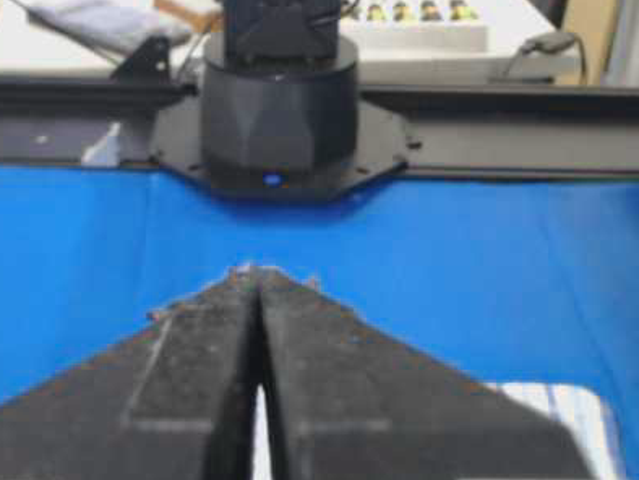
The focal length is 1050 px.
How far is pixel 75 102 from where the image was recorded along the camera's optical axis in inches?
37.17

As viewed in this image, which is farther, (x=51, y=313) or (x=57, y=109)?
(x=57, y=109)

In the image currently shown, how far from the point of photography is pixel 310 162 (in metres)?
0.789

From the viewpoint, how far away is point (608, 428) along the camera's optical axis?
1.906ft

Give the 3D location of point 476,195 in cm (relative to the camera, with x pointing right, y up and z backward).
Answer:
(11.8, 3.4, -80.7)

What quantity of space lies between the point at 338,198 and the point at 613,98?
1.060ft

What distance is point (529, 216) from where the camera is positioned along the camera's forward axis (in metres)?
0.783

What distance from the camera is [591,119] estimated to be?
94.6 centimetres

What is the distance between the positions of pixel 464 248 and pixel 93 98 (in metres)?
0.395

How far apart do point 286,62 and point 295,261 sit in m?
0.151

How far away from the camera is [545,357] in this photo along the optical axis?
24.99 inches

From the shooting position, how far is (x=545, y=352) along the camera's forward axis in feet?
2.098

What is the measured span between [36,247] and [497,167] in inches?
14.42

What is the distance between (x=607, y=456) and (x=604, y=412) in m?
0.037

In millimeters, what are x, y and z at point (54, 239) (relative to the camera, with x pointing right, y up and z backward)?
(-185, 1, -726)

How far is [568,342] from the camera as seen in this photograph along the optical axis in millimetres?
649

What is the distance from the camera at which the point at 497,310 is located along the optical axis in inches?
26.58

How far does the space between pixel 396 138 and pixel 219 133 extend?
0.497 feet

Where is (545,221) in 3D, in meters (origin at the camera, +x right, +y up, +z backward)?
(0.164, 0.013, -0.779)

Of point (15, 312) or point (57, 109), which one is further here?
point (57, 109)
